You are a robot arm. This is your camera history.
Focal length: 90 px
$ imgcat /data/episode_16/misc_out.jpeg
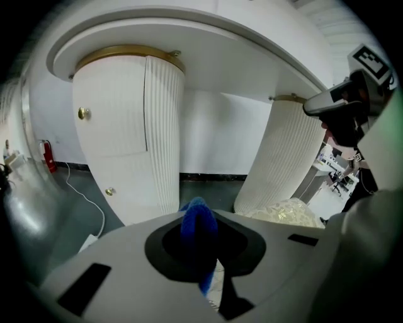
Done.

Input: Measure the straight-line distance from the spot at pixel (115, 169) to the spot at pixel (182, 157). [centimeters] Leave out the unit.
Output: 56.2
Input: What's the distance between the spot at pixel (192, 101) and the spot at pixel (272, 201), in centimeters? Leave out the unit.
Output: 74.6
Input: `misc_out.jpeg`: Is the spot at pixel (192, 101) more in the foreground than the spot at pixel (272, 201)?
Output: Nope
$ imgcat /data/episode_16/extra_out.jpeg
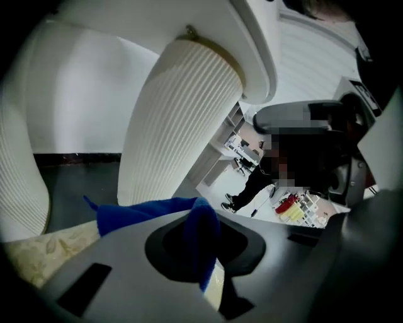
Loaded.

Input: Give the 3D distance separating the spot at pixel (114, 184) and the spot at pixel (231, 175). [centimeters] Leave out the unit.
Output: 267.8
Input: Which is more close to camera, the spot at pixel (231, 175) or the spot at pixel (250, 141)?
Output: spot at pixel (231, 175)
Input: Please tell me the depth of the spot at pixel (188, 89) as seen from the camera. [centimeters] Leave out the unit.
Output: 17.2
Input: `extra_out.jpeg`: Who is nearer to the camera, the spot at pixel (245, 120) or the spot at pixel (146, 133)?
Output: spot at pixel (146, 133)
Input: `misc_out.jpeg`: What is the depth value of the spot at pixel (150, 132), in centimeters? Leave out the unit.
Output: 21.4
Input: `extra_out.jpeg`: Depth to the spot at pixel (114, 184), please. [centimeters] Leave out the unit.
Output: 47.9
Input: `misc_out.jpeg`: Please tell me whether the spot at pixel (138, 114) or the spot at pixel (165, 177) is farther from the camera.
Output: spot at pixel (165, 177)
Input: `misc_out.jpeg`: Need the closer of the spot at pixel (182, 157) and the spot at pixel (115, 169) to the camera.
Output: spot at pixel (115, 169)
